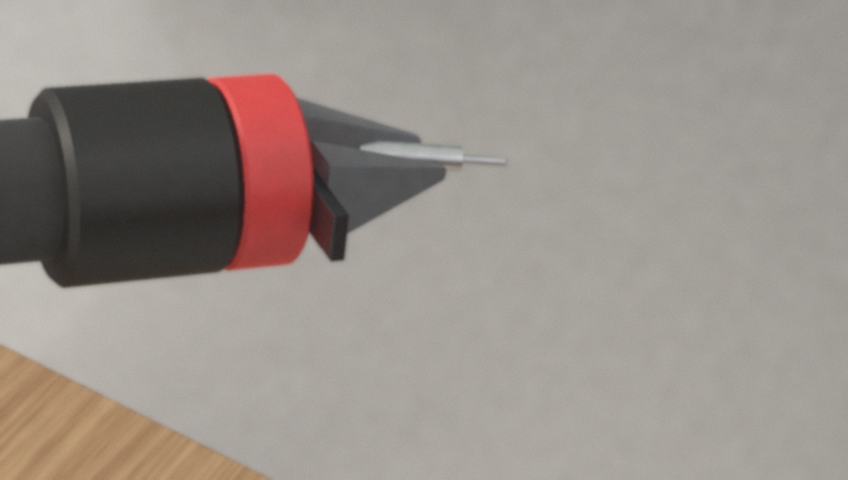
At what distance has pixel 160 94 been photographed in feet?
2.554

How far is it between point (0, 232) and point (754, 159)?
6.588ft

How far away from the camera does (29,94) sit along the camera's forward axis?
2.799m

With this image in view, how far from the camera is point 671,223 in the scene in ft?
8.553

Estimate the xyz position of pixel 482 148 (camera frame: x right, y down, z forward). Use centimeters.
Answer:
(7.3, -11.5, 270.7)

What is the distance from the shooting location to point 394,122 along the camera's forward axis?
274.5cm

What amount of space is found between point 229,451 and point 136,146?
1642mm

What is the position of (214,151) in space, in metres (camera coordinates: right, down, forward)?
(-0.075, -0.032, 0.770)

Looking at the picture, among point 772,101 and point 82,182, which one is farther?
point 772,101

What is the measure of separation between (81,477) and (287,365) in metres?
1.309

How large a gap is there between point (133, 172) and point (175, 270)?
4.6cm

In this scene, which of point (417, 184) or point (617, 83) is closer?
point (417, 184)

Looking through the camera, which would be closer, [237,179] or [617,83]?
[237,179]

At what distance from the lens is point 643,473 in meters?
2.341

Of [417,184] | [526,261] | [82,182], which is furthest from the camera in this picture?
[526,261]

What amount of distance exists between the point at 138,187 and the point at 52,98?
1.81 inches

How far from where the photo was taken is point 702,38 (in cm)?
284.5

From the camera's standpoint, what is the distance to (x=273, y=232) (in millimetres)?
787

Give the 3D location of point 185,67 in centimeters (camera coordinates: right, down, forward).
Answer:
(-31.2, -22.6, 282.9)

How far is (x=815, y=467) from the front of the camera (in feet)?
7.681

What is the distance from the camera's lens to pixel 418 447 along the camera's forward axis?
2374 mm

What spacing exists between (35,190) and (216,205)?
0.210 feet

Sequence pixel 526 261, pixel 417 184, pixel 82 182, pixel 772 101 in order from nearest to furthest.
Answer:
pixel 82 182, pixel 417 184, pixel 526 261, pixel 772 101
